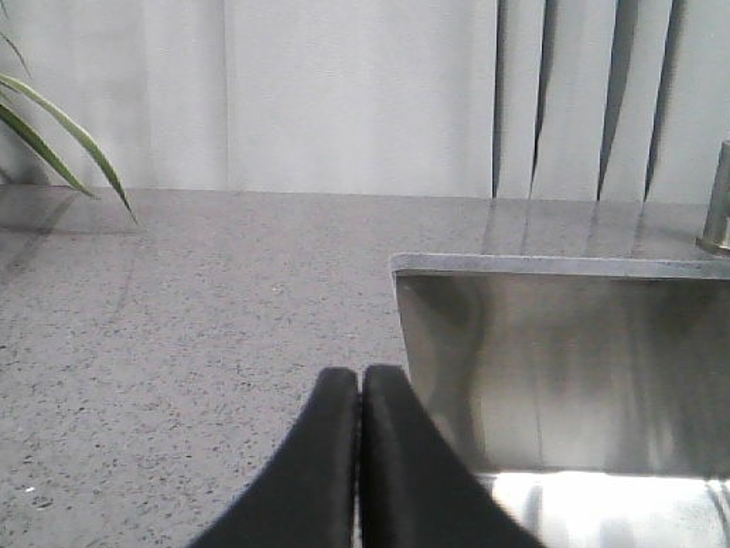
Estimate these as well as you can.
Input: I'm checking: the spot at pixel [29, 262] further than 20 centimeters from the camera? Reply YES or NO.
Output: YES
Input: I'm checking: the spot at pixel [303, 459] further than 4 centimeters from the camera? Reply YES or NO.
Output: YES
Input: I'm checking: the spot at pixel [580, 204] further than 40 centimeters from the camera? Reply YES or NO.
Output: YES
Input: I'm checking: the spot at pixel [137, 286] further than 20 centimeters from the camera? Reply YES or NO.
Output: YES
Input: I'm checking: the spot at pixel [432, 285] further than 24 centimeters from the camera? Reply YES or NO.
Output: YES
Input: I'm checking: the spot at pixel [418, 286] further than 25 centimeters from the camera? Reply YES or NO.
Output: YES
